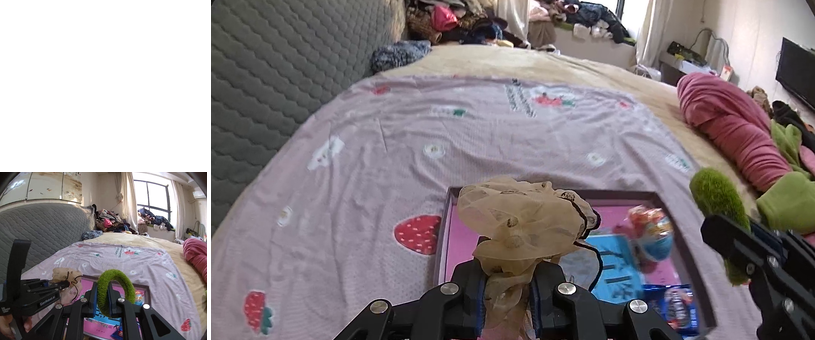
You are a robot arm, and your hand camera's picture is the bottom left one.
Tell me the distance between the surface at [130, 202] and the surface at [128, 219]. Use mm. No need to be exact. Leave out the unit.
576
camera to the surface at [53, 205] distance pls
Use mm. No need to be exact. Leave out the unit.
693
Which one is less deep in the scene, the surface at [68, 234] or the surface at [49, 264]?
surface at [49, 264]
